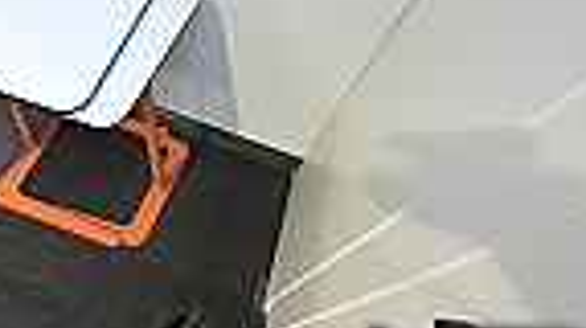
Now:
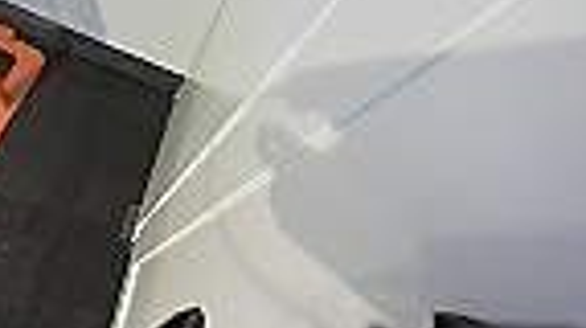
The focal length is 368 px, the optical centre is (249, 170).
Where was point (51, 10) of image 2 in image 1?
[197, 111]
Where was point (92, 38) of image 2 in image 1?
[229, 133]
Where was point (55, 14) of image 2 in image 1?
[199, 114]
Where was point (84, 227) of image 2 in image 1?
[223, 297]
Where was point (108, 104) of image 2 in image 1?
[238, 185]
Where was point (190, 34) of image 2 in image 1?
[312, 124]
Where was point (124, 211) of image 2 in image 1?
[255, 283]
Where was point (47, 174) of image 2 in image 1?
[193, 248]
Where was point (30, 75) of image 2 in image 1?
[178, 164]
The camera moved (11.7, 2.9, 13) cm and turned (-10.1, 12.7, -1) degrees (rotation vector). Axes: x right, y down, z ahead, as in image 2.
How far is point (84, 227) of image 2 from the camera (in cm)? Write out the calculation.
Match in image 1: (223, 297)
Lens distortion: small
With the camera's turn undone = (223, 297) rotated by (10.1, -12.7, 1) degrees = (140, 230)
Disparity in x = 140 − 84 = 56 px
Pixels from centre = 140 − 249 = -109 px
Depth = (focal length × move right − pixels from centre × move ahead) ÷ disparity = (368 × 11.7 − (-109) × 13) ÷ 56 = (4305.6 − (-1417)) ÷ 56 = 5722.6 ÷ 56 = 102.2 cm
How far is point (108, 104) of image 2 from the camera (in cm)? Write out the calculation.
Match in image 1: (238, 185)
Lens distortion: small
With the camera's turn undone = (238, 185) rotated by (10.1, -12.7, 1) degrees = (154, 118)
Disparity in x = 154 − 108 = 46 px
Pixels from centre = 154 − 249 = -95 px
Depth = (focal length × move right − pixels from centre × move ahead) ÷ disparity = (368 × 11.7 − (-95) × 13) ÷ 46 = (4305.6 − (-1235)) ÷ 46 = 5540.6 ÷ 46 = 120.4 cm
